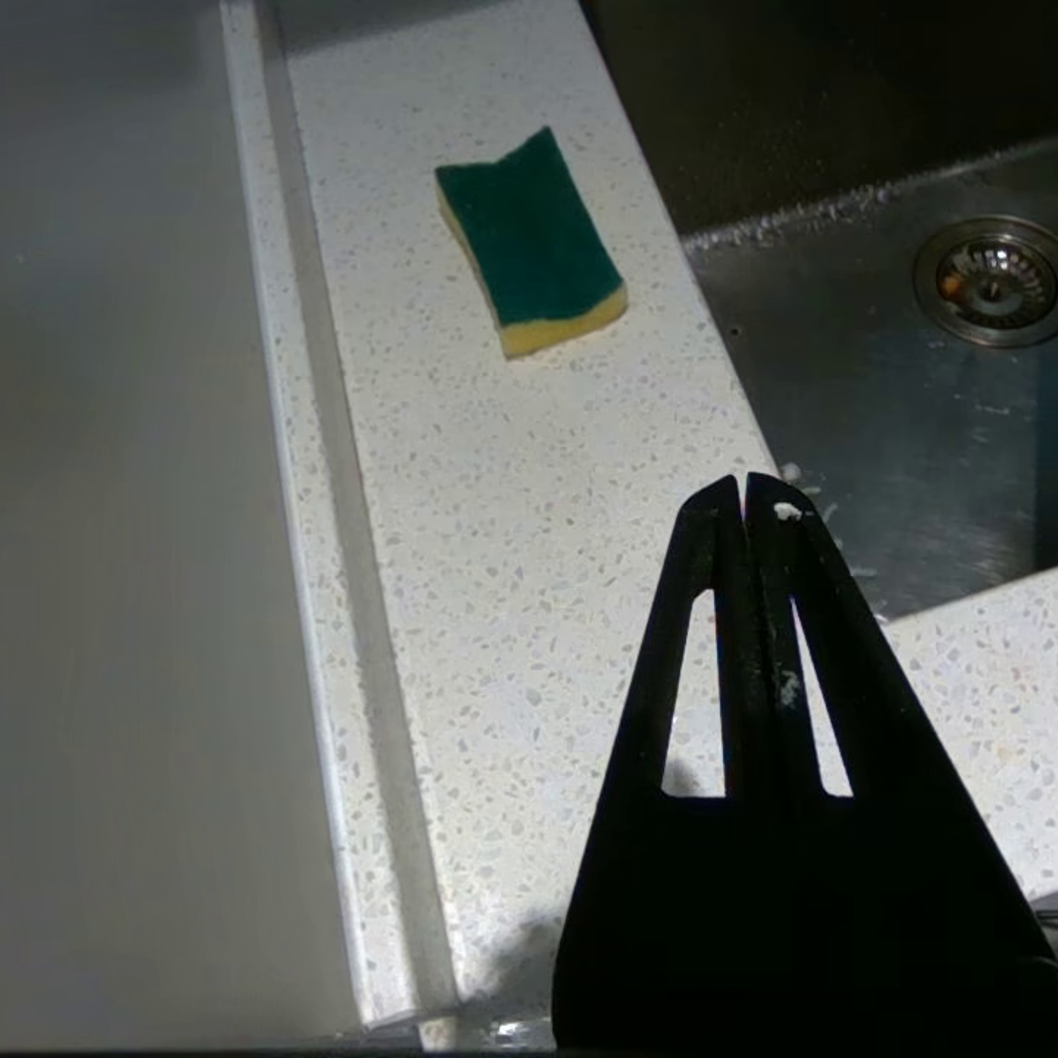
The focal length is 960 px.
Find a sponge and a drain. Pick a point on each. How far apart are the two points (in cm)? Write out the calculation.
Sponge: pixel (529, 244), depth ~ 39.0 cm
Drain: pixel (999, 279), depth ~ 66.8 cm
Offset across the image ~ 29.8 cm
Depth offset = 66.8 - 39.0 = 27.8 cm
Distance = sqrt(offset across the image**2 + depth offset**2) = sqrt(29.8**2 + 27.8**2) = 40.8 cm
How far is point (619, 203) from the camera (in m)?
0.425
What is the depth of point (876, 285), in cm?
66.6
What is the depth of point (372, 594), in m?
0.338
